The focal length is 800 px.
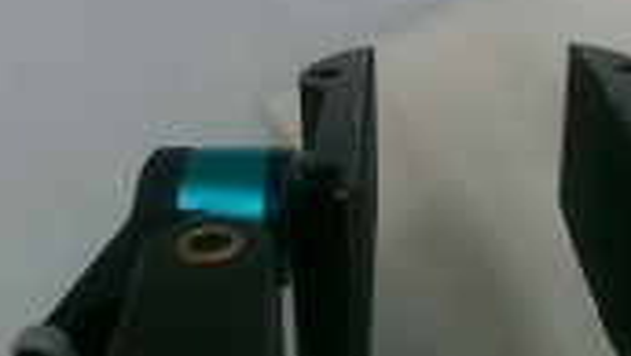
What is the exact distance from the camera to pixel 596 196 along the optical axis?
0.097 metres

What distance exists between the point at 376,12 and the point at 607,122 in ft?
0.391

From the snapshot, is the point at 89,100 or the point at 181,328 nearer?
the point at 181,328

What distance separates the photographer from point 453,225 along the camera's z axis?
16.7cm

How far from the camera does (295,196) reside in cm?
8.0

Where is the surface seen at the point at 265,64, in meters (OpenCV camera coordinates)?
(-0.012, -0.029, 0.200)

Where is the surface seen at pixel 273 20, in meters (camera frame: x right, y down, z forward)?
(-0.011, -0.041, 0.208)

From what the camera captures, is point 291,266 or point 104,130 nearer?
point 291,266

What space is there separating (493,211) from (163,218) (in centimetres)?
9.9

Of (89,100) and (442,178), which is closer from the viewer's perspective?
(442,178)

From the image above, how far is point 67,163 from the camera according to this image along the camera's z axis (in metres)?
0.194

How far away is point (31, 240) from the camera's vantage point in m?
0.184

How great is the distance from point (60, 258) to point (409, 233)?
0.249 ft

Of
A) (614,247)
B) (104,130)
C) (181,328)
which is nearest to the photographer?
(181,328)

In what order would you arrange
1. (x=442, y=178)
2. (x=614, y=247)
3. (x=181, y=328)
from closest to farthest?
(x=181, y=328), (x=614, y=247), (x=442, y=178)

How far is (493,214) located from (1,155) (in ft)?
0.384

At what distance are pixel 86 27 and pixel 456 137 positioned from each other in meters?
0.106

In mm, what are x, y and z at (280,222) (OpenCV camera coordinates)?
(-3, 4, 84)

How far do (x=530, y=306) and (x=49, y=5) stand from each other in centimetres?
15.3

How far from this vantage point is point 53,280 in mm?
178

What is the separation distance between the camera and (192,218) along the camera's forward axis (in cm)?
7.7

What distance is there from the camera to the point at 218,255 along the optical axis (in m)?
0.072

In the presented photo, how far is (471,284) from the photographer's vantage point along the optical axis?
0.160 metres
